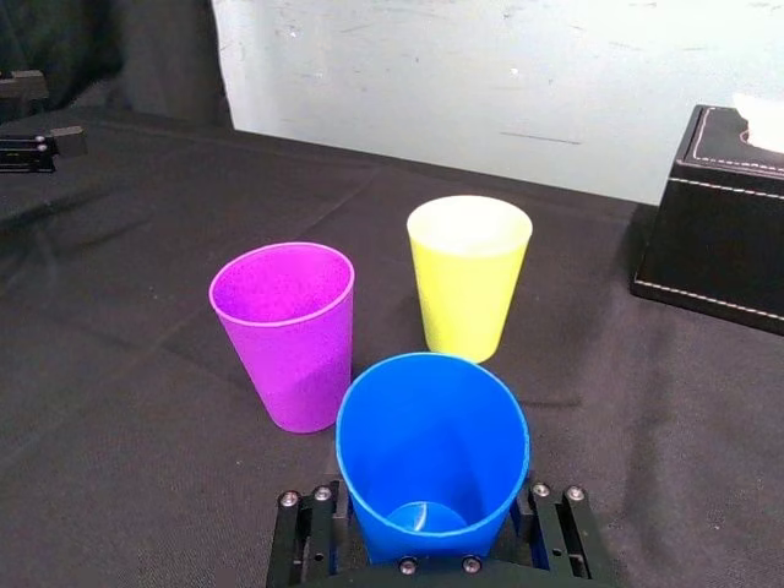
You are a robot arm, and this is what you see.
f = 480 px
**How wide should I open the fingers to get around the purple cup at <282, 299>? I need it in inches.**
2.1 inches.

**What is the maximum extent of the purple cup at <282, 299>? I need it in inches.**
3.7 inches.

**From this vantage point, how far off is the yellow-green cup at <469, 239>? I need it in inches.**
11.1 inches.

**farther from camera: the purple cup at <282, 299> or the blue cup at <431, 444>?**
The purple cup.

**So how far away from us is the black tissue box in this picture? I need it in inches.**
11.3 inches.

